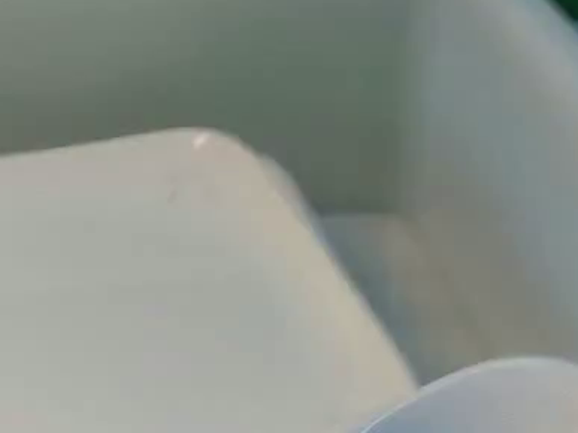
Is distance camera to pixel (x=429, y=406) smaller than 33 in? yes
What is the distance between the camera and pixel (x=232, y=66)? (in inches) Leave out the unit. 24
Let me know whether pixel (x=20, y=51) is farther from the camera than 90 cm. no
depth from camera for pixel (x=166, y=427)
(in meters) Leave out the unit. 0.47
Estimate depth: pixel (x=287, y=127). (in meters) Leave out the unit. 0.64
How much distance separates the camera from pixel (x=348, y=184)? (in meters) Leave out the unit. 0.67
